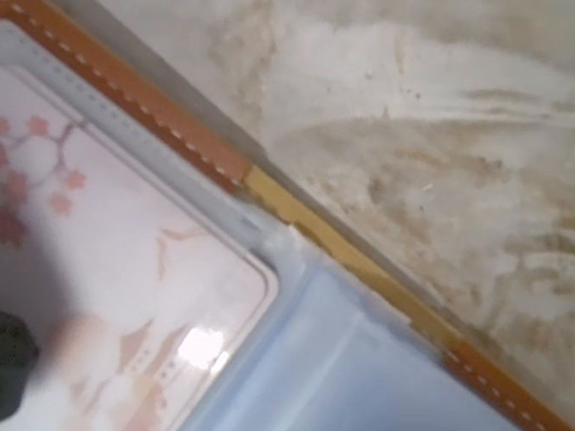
What's the camera's distance to pixel (43, 269)?
[a] 7.3 cm [b] 5.2 cm [c] 10.2 cm
[c]
I'd like the distance from the camera to pixel (83, 37).
[a] 16.3 cm [b] 26.4 cm [c] 10.1 cm
[c]
depth from camera for pixel (308, 216)
[a] 20.4 cm [b] 9.8 cm
[b]
How much distance separates the camera from pixel (243, 425)?
[a] 9.8 cm [b] 19.5 cm
[a]
How far is pixel (122, 9) from me, looking through this camera?
[a] 6.3 cm [b] 10.2 cm
[b]
How far from the camera would you say pixel (234, 315) is?
[a] 5.2 cm [b] 9.7 cm [c] 18.2 cm [d] 2.8 cm
[b]
